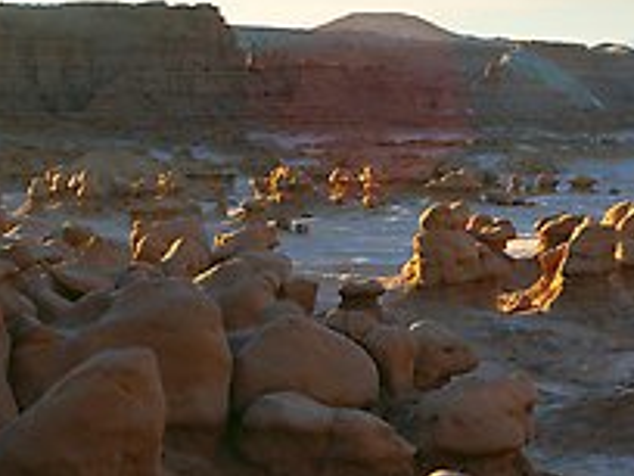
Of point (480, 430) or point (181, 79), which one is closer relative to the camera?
point (480, 430)

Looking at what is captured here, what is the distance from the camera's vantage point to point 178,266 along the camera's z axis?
51.4 feet

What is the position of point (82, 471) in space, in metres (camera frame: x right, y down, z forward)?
(-1.01, 1.05, 7.83)

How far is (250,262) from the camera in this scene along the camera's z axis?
1241cm

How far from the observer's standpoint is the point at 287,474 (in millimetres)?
9021

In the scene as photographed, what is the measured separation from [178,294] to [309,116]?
50937 millimetres

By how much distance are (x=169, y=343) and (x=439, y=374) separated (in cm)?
209

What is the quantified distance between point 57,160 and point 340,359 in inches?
1352

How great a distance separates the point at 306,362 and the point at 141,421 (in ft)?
5.37

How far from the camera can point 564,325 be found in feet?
54.2

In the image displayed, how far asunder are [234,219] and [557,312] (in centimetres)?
1217

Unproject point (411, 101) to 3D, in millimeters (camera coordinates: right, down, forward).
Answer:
(3665, -5298, 64044)

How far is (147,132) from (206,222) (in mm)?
24582

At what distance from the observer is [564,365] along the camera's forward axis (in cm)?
1507

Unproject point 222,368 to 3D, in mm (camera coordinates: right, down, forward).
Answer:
(-482, 712, 9282)

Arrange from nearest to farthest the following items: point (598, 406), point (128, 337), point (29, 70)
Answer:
point (128, 337) → point (598, 406) → point (29, 70)

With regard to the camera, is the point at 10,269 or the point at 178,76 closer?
the point at 10,269

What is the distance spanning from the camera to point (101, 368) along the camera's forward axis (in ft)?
26.3

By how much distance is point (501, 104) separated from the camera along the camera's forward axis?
65322mm

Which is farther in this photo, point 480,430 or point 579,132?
point 579,132

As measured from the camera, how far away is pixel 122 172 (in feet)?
115

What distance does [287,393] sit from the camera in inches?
364

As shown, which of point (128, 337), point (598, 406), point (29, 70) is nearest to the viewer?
point (128, 337)
